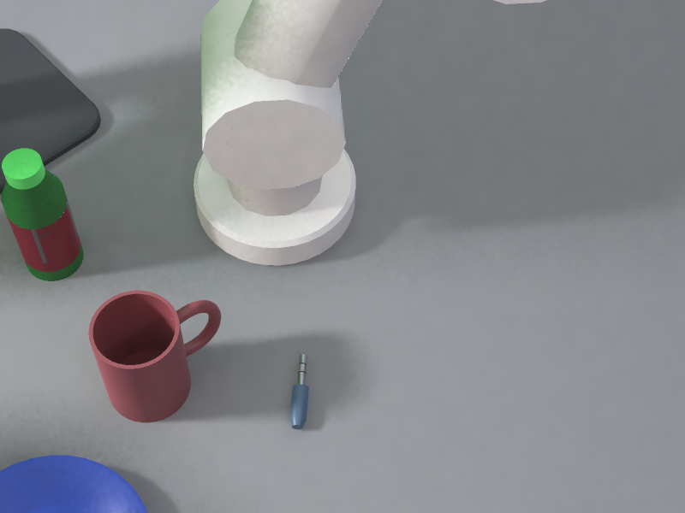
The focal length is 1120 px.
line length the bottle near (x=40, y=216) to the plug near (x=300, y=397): 24.7 cm.
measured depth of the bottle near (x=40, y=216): 87.3 cm.
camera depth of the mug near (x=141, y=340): 89.6 cm.
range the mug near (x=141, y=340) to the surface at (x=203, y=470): 11.7 cm.
